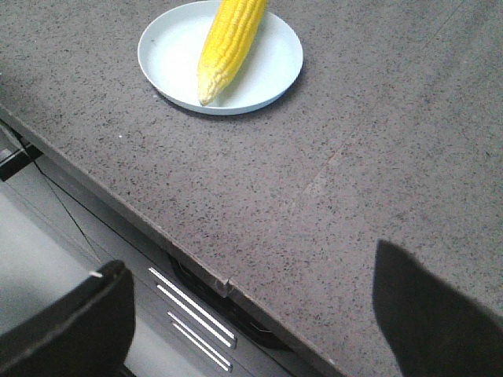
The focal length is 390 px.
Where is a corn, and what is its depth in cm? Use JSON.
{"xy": [231, 35], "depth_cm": 40.5}
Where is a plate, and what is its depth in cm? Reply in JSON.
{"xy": [170, 46], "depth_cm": 46.1}
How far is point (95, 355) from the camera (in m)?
0.090
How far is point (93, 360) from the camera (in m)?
0.089
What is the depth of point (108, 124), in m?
0.392
